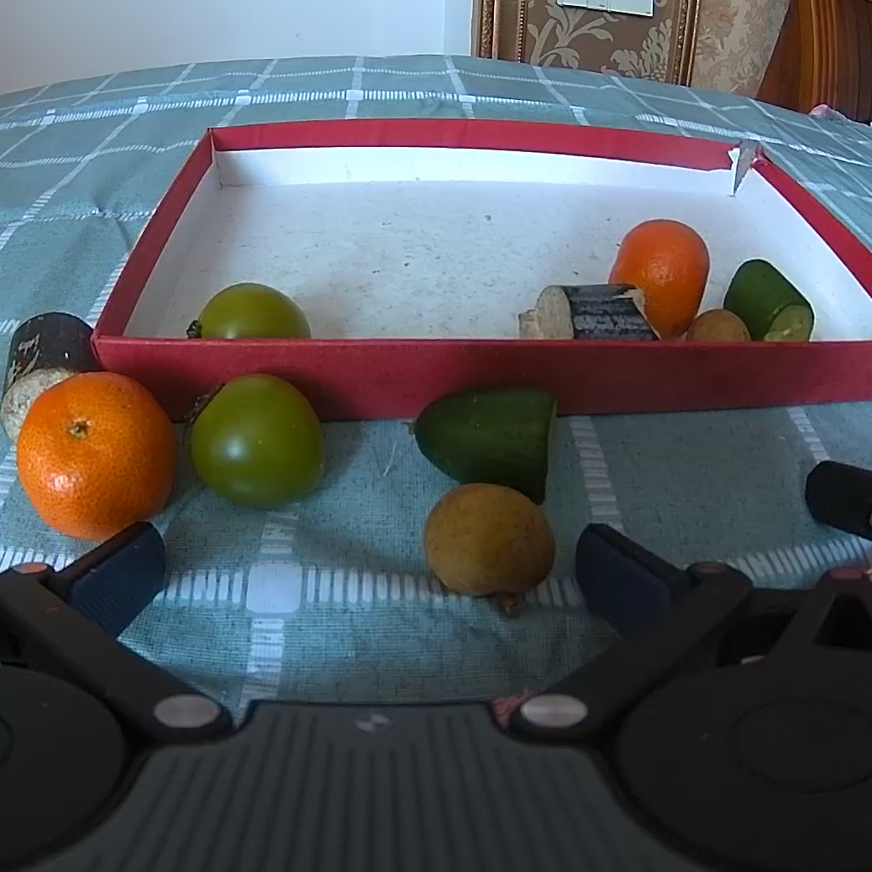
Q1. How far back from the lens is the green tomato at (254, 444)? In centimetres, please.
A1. About 14.4 cm

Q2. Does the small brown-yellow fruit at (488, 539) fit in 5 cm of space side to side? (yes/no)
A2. Yes

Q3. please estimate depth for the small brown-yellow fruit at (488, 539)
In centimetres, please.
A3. About 12.7 cm

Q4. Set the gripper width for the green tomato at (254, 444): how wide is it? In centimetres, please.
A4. About 3.2 cm

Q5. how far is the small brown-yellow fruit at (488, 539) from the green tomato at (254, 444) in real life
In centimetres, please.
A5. About 5.7 cm

